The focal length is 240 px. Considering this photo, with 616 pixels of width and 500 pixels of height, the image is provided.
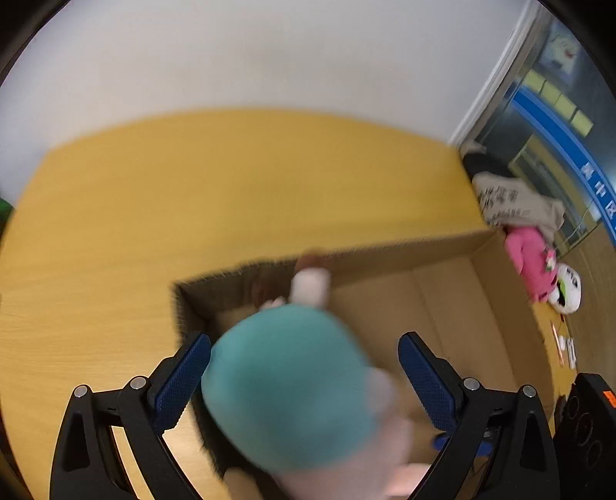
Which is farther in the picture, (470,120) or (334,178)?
(470,120)

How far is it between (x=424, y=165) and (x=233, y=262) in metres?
0.532

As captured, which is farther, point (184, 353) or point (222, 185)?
point (222, 185)

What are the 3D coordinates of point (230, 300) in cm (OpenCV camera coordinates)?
(-6.4, 3.1, 19.3)

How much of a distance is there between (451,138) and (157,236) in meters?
0.984

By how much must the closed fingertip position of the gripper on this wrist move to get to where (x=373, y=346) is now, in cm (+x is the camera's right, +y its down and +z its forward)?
(7.2, 5.0, 10.0)

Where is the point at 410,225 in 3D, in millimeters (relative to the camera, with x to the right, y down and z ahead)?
(177, -66, 363)

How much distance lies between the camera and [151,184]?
0.280 meters

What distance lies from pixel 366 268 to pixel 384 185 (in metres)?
0.240

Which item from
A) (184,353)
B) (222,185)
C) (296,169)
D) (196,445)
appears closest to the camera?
(184,353)

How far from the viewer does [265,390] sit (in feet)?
0.340

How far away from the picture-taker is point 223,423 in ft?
0.308

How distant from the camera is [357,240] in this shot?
313 millimetres

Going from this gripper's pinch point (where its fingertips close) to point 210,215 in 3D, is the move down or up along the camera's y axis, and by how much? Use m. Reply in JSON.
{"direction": "up", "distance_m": 0.097}

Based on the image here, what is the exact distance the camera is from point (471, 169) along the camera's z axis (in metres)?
0.567

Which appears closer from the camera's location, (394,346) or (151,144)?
(394,346)

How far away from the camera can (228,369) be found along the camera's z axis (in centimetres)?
10.5

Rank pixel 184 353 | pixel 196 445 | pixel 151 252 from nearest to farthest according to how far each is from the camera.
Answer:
pixel 184 353, pixel 196 445, pixel 151 252

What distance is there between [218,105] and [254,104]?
87 millimetres

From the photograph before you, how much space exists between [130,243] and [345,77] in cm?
57.6

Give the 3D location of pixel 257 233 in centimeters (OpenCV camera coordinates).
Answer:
(-5.7, -3.8, 28.0)

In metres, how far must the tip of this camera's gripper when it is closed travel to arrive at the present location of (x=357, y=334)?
0.121

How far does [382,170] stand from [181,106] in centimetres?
46.7

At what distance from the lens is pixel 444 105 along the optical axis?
548mm

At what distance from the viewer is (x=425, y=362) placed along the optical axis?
79 millimetres

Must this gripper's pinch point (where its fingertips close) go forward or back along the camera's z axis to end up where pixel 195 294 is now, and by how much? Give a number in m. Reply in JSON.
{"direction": "forward", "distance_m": 0.031}

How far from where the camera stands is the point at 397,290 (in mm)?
274
